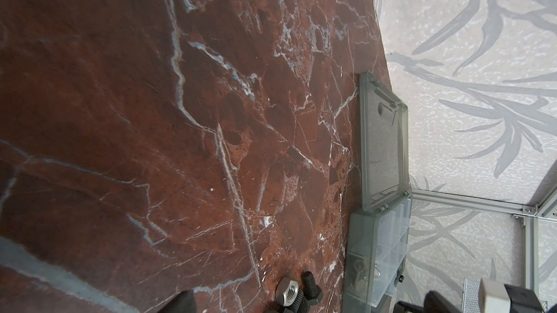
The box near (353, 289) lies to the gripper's right.
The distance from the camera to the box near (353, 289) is 14.4 inches.
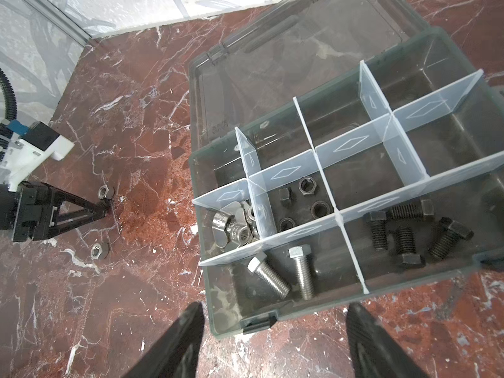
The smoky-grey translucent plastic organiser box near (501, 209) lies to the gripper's right.
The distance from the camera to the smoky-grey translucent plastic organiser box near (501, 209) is 7.4 inches.
